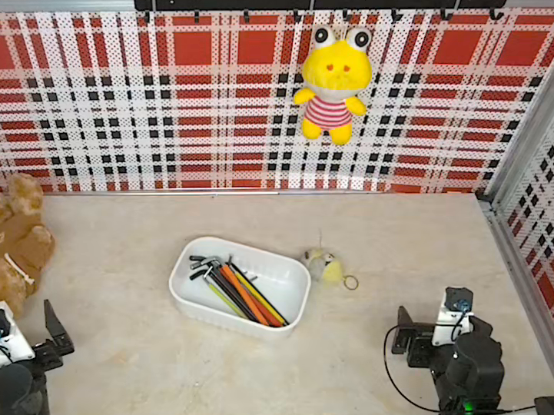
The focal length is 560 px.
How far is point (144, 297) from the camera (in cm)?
107.2
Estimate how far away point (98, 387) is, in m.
0.956
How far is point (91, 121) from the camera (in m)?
1.152
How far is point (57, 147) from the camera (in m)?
1.202
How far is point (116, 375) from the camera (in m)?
0.978
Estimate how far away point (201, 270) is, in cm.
109.3
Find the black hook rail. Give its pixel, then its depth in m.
(296, 1), 0.905 m
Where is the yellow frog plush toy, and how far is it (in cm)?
(336, 68), 93.0 cm
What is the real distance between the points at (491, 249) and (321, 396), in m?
0.513
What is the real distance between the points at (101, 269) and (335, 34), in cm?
60.8
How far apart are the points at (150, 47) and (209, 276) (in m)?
0.436
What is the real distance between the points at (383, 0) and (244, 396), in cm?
68.6
